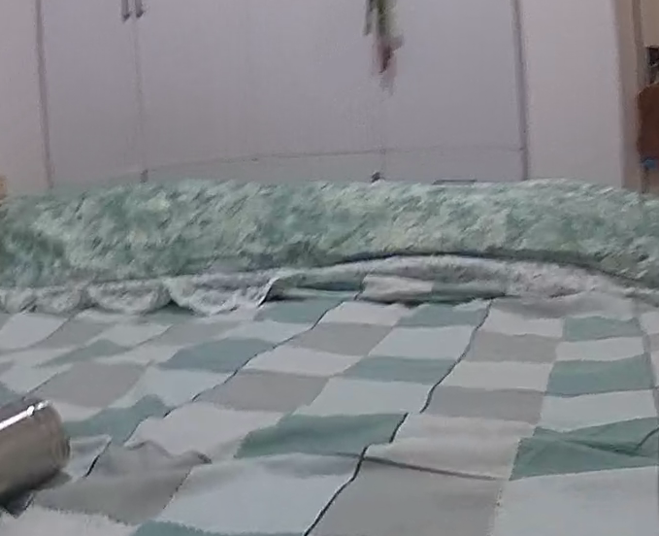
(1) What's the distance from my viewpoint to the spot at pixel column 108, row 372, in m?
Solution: 0.741
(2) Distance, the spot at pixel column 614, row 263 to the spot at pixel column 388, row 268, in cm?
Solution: 32.6
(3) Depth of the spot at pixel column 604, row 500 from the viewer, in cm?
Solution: 39.1
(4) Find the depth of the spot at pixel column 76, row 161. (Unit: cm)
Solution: 262.7
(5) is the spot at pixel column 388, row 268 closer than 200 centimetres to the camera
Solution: yes
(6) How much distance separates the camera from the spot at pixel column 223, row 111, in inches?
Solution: 95.5
